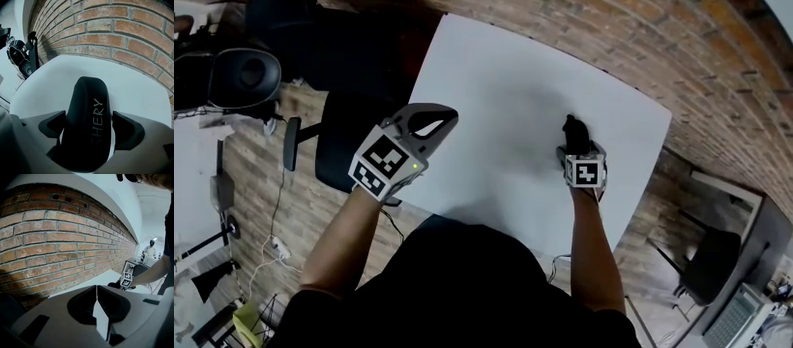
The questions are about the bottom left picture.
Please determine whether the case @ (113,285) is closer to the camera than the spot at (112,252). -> yes
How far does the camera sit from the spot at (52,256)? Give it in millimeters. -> approx. 275 mm
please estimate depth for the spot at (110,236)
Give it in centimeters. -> approx. 49.6 cm
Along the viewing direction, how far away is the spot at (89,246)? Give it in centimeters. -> approx. 39.4 cm
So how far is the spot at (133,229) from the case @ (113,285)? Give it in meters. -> approx. 0.879 m
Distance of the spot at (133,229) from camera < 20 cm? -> no
